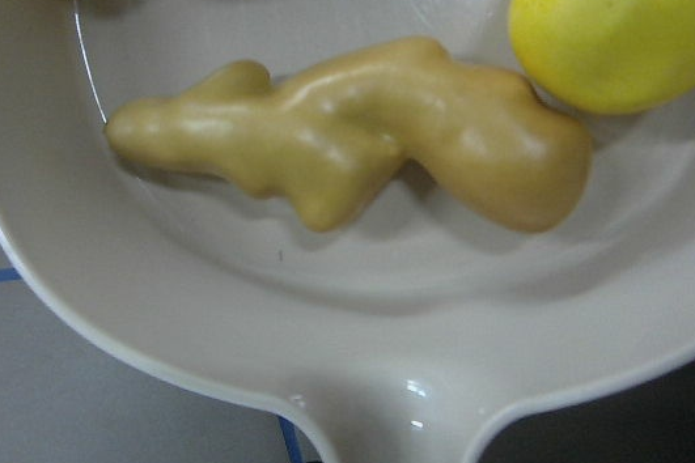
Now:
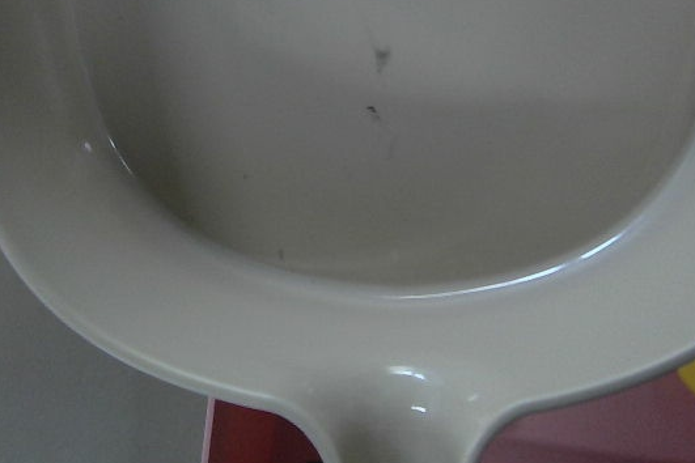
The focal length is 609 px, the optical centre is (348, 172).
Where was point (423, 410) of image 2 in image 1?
moved
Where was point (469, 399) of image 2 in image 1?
moved
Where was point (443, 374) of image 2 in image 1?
moved
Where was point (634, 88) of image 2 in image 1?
out of view
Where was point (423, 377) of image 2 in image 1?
moved
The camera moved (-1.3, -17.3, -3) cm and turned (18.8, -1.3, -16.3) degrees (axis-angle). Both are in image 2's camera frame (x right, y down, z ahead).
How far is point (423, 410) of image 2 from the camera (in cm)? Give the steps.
Same point in image 1: it moved, so can't triangulate
Depth ≈ 13.9 cm
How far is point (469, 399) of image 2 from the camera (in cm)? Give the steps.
Same point in image 1: it moved, so can't triangulate
Depth ≈ 13.8 cm
